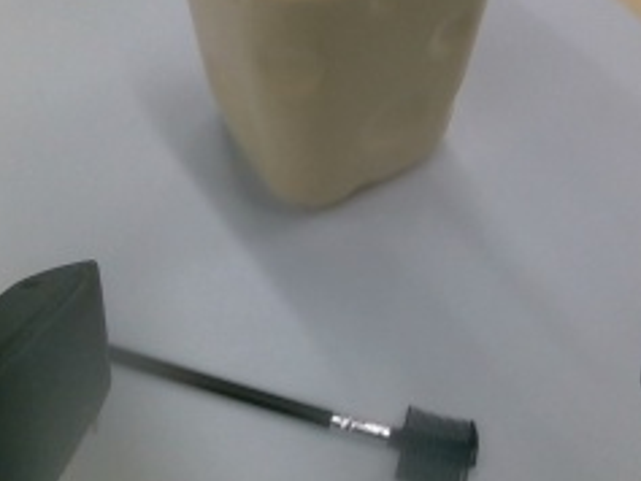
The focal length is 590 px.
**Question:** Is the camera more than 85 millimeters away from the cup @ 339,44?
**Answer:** yep

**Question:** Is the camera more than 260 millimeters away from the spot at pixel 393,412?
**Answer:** nope

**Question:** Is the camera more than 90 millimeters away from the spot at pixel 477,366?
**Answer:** yep

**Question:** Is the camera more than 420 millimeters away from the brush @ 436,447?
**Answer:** nope

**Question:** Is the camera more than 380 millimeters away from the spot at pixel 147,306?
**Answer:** nope

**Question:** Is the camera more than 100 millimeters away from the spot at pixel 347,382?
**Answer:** yep

